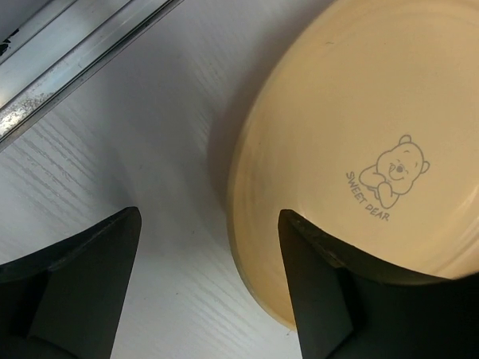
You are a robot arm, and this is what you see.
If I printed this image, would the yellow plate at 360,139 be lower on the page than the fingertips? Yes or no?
no
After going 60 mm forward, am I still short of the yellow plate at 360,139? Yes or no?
no
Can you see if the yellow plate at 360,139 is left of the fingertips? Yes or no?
no
